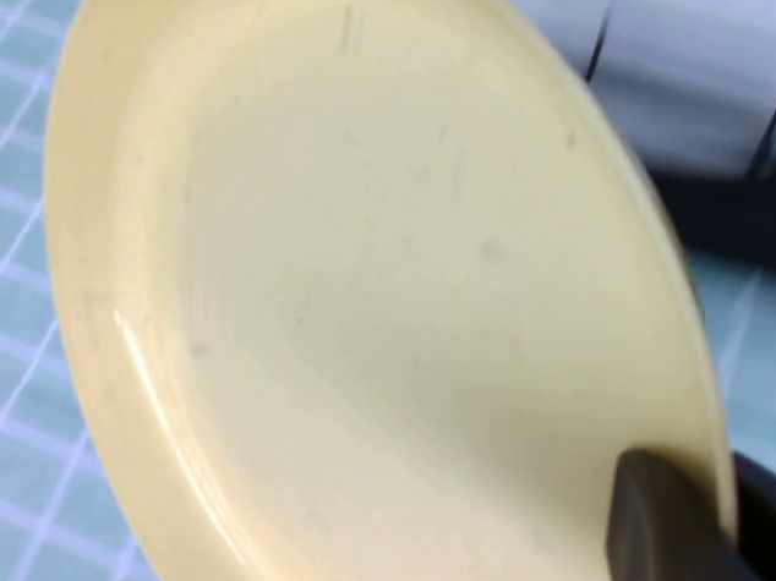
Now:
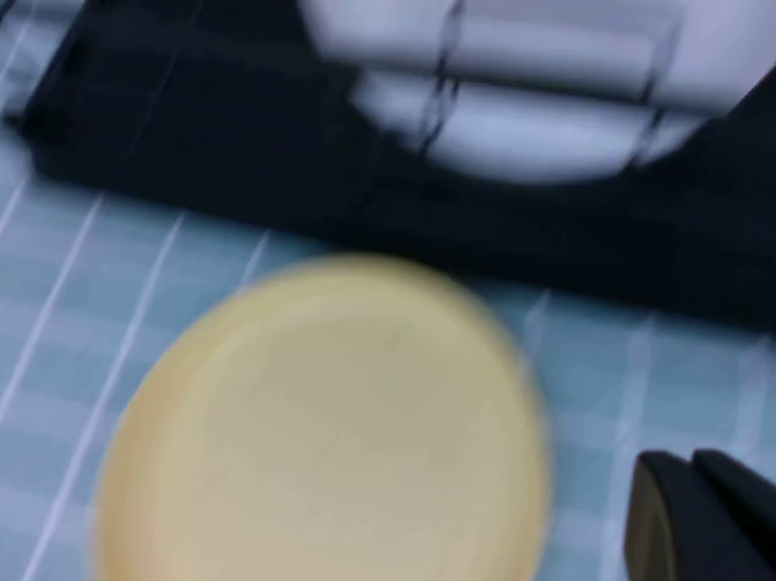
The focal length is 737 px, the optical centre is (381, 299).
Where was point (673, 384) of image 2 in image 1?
[741, 381]
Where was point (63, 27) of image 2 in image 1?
out of view
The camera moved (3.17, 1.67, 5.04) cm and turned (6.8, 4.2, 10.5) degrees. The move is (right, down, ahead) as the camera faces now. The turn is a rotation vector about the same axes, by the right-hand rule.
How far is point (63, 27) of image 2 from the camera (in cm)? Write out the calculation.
In image 1: out of view, so can't triangulate
Depth by eye ≈ 41.9 cm
